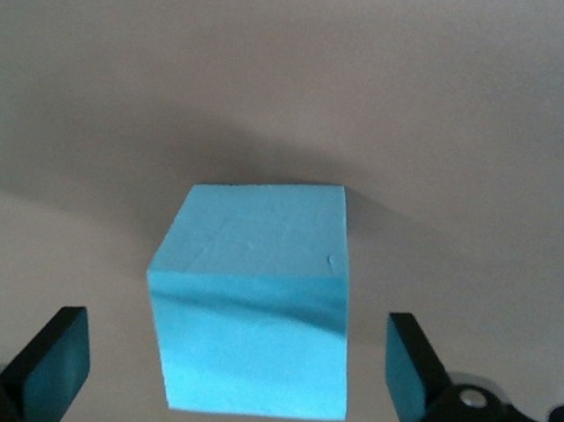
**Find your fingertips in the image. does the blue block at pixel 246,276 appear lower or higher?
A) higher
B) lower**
A) higher

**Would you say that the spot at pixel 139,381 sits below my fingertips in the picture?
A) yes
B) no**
A) yes

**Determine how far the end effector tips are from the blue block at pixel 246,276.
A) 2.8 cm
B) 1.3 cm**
A) 2.8 cm

